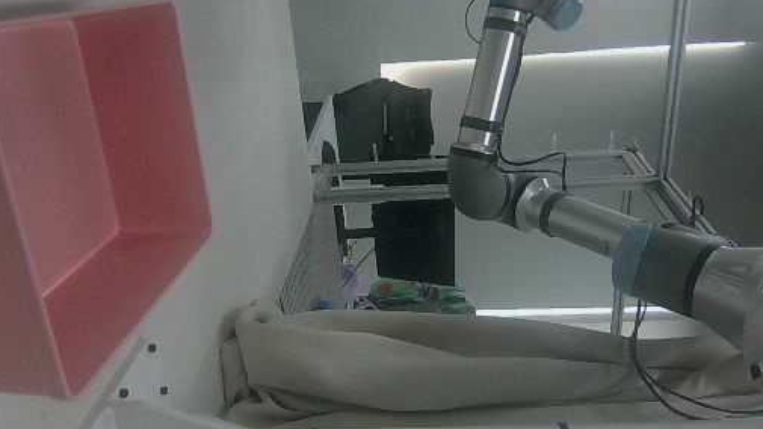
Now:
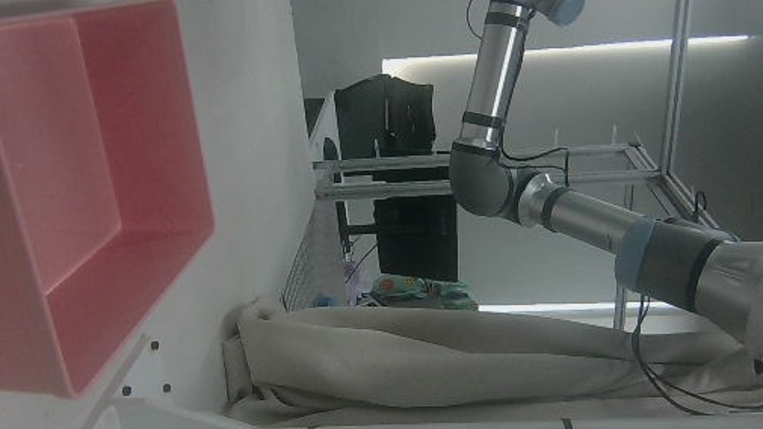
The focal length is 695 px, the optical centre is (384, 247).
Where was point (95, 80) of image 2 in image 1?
[94, 83]
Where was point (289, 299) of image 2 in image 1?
[286, 302]
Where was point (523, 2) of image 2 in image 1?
[521, 6]
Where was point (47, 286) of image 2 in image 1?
[45, 288]
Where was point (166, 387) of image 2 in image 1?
[164, 390]
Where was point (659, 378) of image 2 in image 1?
[656, 383]
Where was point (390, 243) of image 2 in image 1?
[388, 247]
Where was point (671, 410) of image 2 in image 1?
[668, 414]
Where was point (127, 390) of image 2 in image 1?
[124, 392]
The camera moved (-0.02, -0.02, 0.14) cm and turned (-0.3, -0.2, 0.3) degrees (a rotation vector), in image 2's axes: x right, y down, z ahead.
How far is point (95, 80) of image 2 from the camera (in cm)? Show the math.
Same point in image 1: (94, 83)
Lens distortion: small
With the camera's turn undone = (94, 83) rotated by (0.3, 0.2, -0.3) degrees = (96, 81)
Disparity in x = 96 - 95 = 1 px, too small to triangulate
Estimated depth ≈ 68.7 cm
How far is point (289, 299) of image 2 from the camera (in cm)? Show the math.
Same point in image 1: (286, 302)
Lens distortion: small
With the camera's turn undone = (286, 302) rotated by (0.3, 0.2, -0.3) degrees = (289, 299)
Disparity in x = 289 - 289 = 0 px, too small to triangulate
Estimated depth ≈ 152.1 cm
